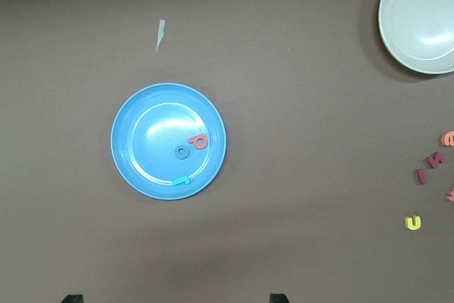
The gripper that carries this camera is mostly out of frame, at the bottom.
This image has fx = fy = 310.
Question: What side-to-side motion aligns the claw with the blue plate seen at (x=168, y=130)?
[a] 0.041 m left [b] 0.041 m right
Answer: a

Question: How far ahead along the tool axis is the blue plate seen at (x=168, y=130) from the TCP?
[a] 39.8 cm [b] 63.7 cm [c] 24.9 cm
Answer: a

